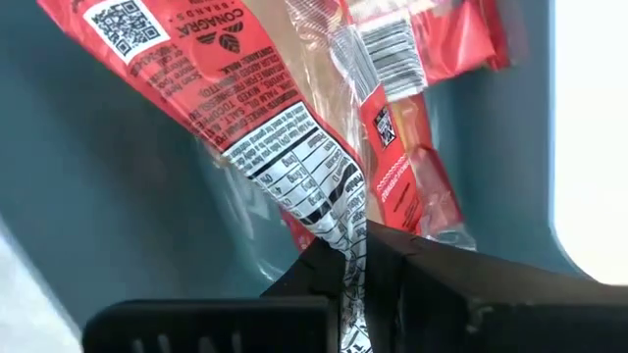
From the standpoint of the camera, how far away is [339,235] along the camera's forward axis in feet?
0.272

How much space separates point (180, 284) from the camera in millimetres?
153

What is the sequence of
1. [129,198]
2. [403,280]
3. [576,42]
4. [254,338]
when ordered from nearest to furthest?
[254,338]
[403,280]
[129,198]
[576,42]

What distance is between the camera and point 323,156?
0.085m

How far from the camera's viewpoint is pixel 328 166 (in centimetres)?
8.5

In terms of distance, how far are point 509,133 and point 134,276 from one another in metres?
0.180

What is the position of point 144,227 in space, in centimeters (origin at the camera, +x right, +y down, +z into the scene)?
(-7.6, 2.1, 13.9)

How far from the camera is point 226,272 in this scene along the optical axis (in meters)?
0.199

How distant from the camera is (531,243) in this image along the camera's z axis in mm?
153

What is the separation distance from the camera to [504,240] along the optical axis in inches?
6.71

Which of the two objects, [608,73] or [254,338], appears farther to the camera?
[608,73]

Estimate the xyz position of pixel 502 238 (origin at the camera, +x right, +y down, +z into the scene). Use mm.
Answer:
(101, 32, 171)

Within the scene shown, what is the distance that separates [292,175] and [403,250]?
0.032 m

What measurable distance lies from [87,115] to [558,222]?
0.286 m

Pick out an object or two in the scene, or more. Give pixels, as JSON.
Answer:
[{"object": "popcorn bag", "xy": [285, 127]}]

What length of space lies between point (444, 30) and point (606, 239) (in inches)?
8.30

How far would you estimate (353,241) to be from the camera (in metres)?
0.084
